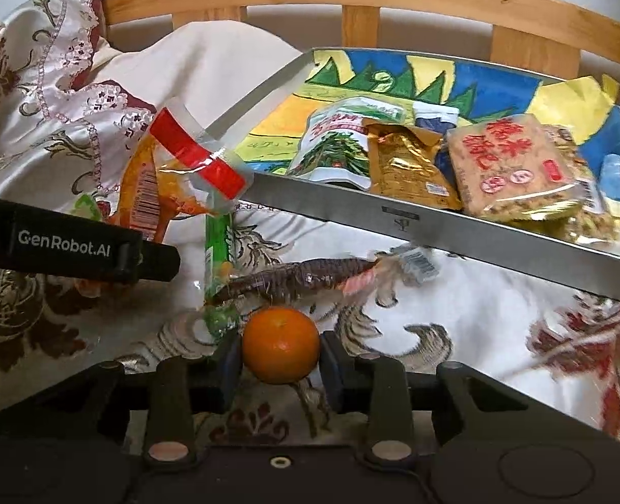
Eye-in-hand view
Say the depth of the surface at (287, 230). No need to be exact. It's about 10 inches away.
Between the surface at (147, 218) and the surface at (289, 347), what's the distance? No need to be exact. About 4 inches apart.
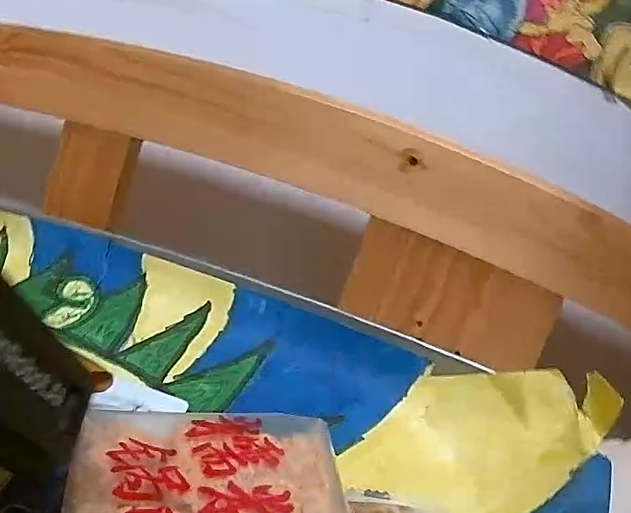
Say the depth of the surface at (137, 246). No need to be exact. It's about 13 inches away.
Between the surface at (12, 267) and the surface at (357, 349), what's the distance? No need to be exact. About 8 inches apart.
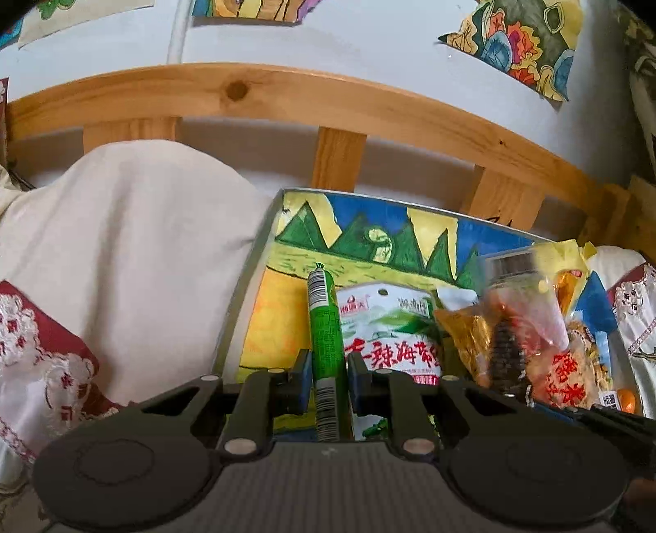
Say the depth of the surface at (230, 228). No need to be exact. It's about 9 inches away.
Between the surface at (230, 228) and the surface at (288, 317), what's the distance? No need to be exact. About 3 inches apart.
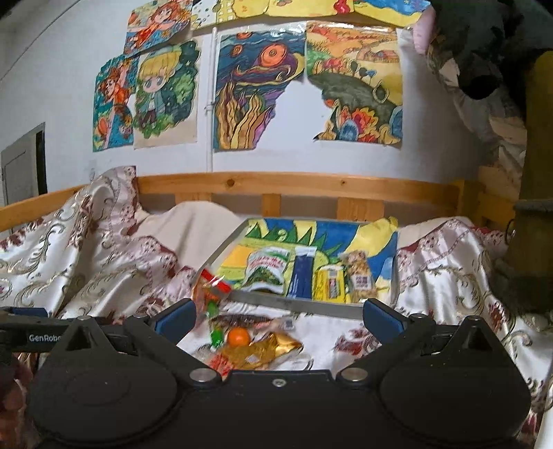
Say the depth of the surface at (230, 65). No need to be exact. It's about 24 inches away.
Between the surface at (105, 127) and the surface at (433, 298), what's the distance? No need to be exact. About 43 inches apart.
